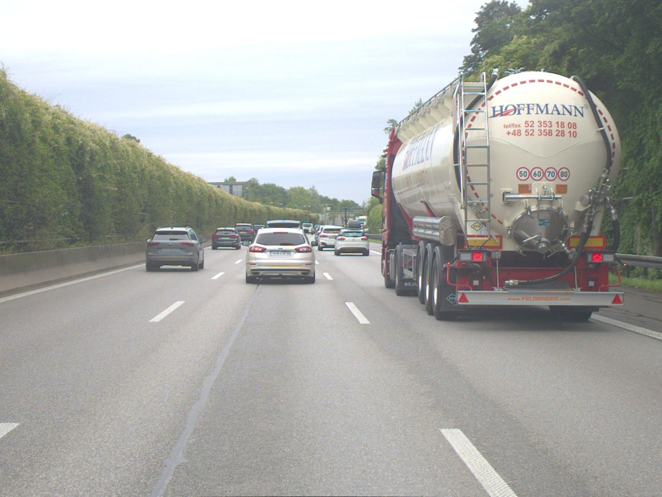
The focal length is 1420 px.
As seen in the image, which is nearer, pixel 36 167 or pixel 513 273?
pixel 513 273

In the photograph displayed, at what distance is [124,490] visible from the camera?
8.10 meters

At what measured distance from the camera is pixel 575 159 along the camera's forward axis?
19216mm

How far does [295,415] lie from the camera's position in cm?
1139

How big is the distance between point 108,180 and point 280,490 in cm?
3867

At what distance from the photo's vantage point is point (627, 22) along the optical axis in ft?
125

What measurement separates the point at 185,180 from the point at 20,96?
148ft

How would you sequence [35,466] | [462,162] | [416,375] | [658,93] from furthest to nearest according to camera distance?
[658,93] → [462,162] → [416,375] → [35,466]

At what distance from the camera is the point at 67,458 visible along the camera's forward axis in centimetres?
916

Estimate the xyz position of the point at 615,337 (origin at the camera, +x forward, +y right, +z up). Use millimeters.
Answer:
(19652, 3922, -1219)

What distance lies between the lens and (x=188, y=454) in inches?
369

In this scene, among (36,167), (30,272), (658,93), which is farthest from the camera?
(658,93)

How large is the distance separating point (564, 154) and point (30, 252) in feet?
55.6

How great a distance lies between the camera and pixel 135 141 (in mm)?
57981

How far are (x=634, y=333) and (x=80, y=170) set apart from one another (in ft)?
80.9

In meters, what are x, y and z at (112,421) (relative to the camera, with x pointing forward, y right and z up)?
(10.84, -1.67, -1.32)

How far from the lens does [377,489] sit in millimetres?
8214

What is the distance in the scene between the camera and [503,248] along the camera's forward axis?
19769 mm

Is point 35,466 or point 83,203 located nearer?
point 35,466

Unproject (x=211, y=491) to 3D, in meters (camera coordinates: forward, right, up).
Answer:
(8.09, -0.68, -1.38)

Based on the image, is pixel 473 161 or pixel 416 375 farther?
pixel 473 161

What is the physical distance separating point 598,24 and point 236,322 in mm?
22083

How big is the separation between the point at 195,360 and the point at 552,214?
5.99m
